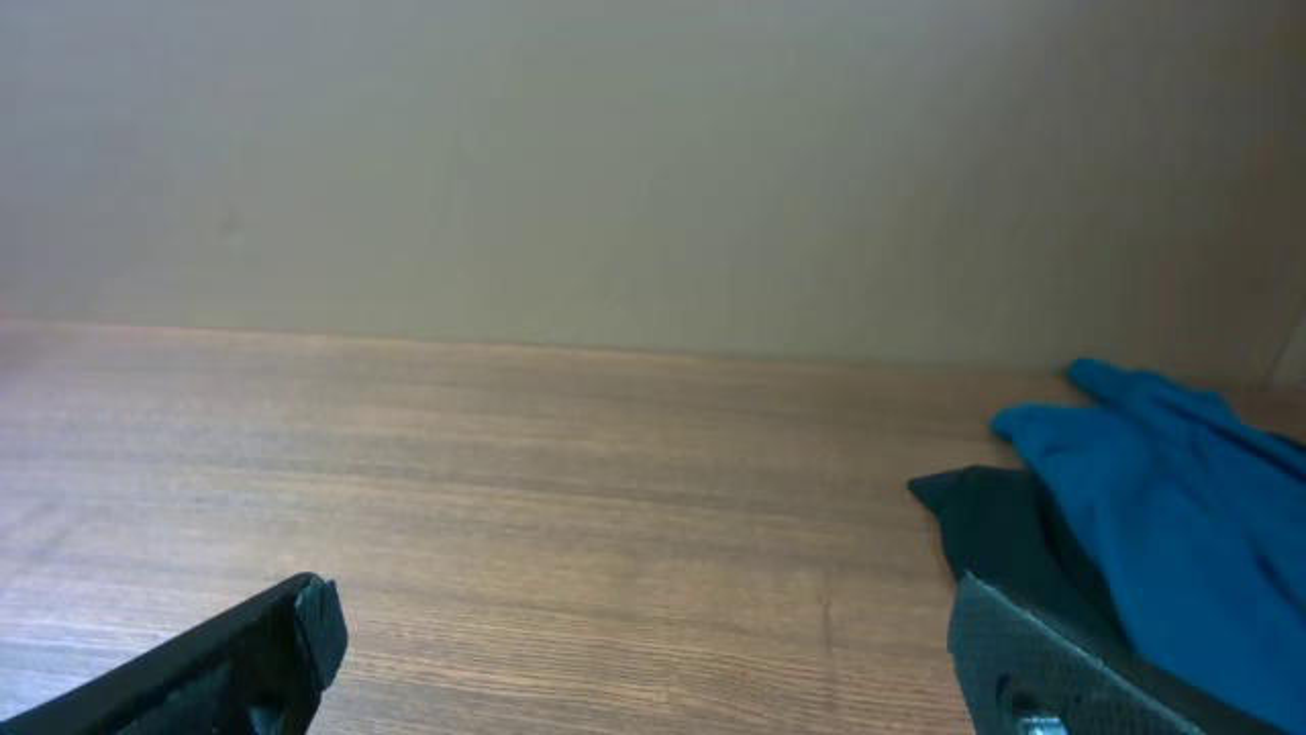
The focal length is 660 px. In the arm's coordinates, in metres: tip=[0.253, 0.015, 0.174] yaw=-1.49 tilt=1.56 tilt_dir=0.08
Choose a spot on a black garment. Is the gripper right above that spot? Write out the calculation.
Black garment: at (1009, 540)
Going straight down, the gripper lands: below the image
Gap right in the image ≈ 0.205 m
Gap up in the image ≈ 0.224 m
Image right, in the arm's axes = (cos(yaw), sin(yaw)) = (cos(-1.49), sin(-1.49)) = (0.081, -0.997)
Image up, in the arm's axes = (-sin(yaw), cos(yaw)) = (0.997, 0.081)
Move = gap right × image right + gap up × image up = 0.205 × (0.081, -0.997) + 0.224 × (0.997, 0.081) = (0.240, -0.186) m
New position = tip + move = (0.253, 0.015) + (0.240, -0.186) = (0.493, -0.171) m
Distance to move = √(0.240² + (-0.186)²) = 0.304 m
Lined up (within 0.02 m)? 0.304 ≥ 0.02, so no
